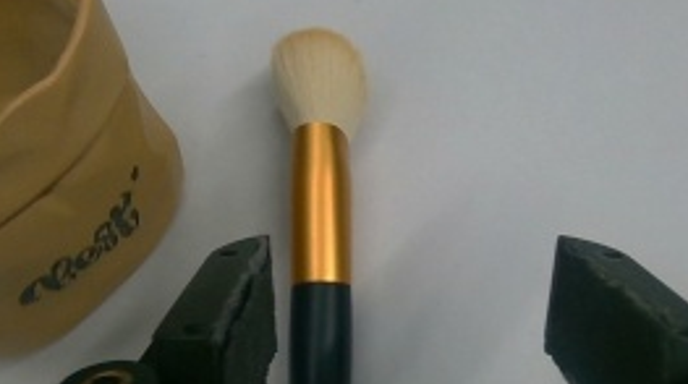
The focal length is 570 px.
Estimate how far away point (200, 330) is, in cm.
7.4
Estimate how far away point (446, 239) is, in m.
0.181
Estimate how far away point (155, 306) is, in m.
0.166
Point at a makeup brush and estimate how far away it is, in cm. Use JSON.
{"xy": [315, 58], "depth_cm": 17.3}
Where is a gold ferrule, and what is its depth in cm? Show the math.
Pixel: (323, 184)
Edge pixels: (294, 203), (349, 203)
Size in the image = 349 - 294 = 55 px
Real size ≈ 1.6 cm
Distance from the camera = focal length · real size / size in the image = 570 · 1.6 / 55 = 16.6 cm
